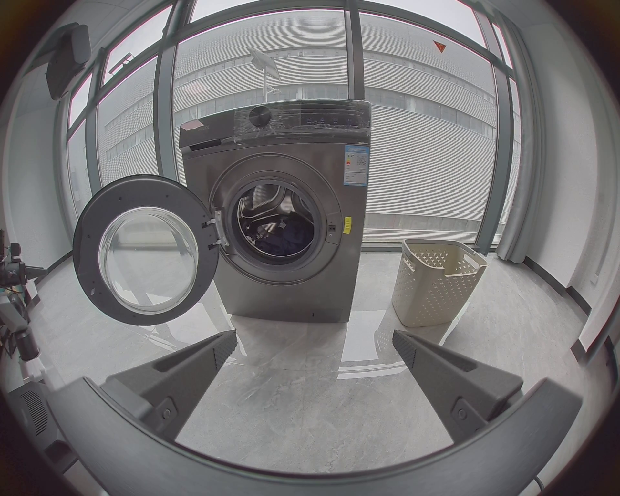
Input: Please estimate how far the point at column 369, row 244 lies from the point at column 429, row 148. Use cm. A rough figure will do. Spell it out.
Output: ninety-two centimetres
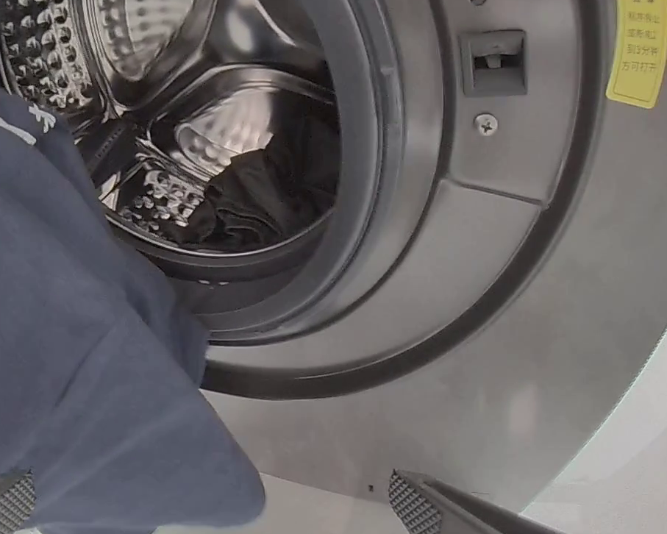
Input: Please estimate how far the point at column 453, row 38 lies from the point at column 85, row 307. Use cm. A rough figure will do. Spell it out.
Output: sixteen centimetres
